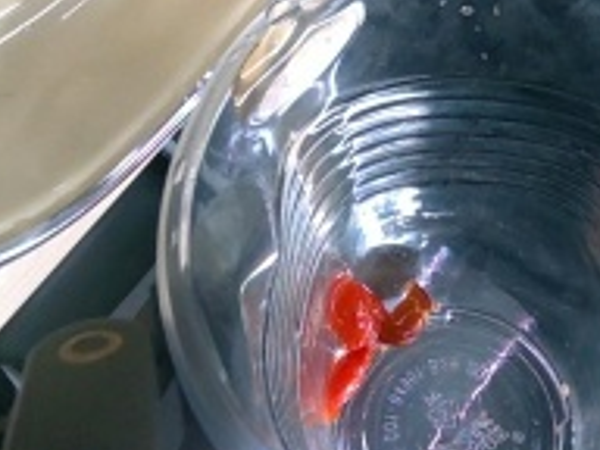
Is the point at (14, 148) more than 11 inches from where the picture was taken? Write 1 for yes and 0 for no.

0

What distance separates the point at (92, 32) from the point at (26, 10) (inches)? Number only.

0.4

Which is closer to where the photo was taken from, the point at (501, 282) or the point at (129, 48)?

point at (129, 48)

From this vantage point, how far off is the point at (92, 32) (inches)? Number only.

4.7

From where this photo was taken, how far away is the point at (26, 10) (inches)? Number only.

4.5

What's the depth to the point at (67, 17) (inches)? Number only.

4.7

